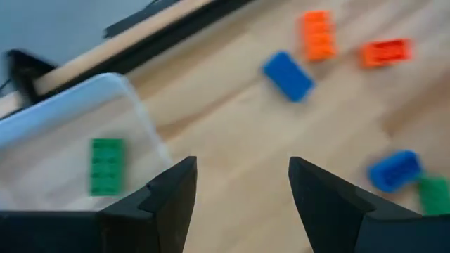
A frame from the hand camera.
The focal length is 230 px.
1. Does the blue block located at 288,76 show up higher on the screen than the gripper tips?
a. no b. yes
b.
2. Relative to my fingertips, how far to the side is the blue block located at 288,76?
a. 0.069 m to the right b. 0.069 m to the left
a.
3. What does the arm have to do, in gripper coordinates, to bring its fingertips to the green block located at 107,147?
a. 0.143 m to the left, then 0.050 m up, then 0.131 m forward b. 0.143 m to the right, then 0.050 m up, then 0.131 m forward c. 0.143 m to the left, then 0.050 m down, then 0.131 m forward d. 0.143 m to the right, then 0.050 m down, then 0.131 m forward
c.
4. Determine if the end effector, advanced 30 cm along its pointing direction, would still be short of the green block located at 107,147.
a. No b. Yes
a.
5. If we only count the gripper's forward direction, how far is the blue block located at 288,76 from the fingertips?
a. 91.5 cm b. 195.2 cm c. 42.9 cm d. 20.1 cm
d.
